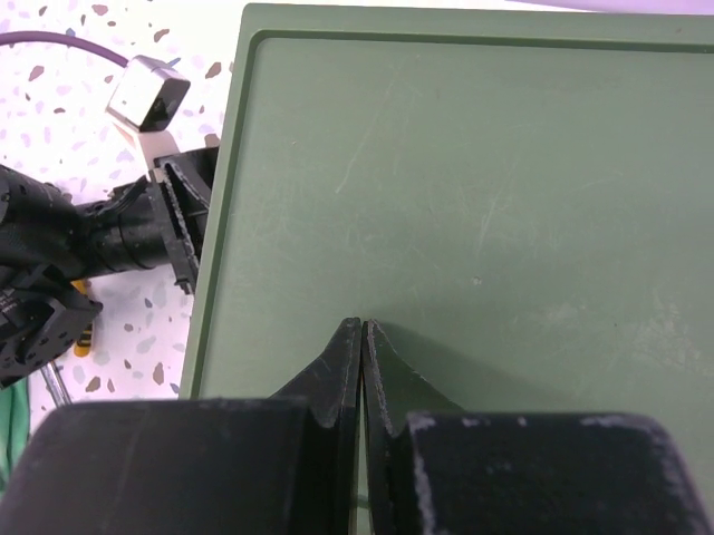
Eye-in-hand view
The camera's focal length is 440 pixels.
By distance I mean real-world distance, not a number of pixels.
Going straight from the point at 434,33 to the point at 683,333 covers 123 millimetres.
Going straight from the point at 334,106 to the point at 482,88 covers 51 millimetres.
Going straight from the point at 201,108 to the point at 538,249 covers 383 millimetres.
The range from the camera to the point at 201,108 is 418 millimetres.
From the lens, the point at 434,33 is about 146 millimetres away.
Looking through the camera, the point at 334,106 is about 155 millimetres away.
In camera coordinates, the point at 683,333 has a depth of 129 millimetres.
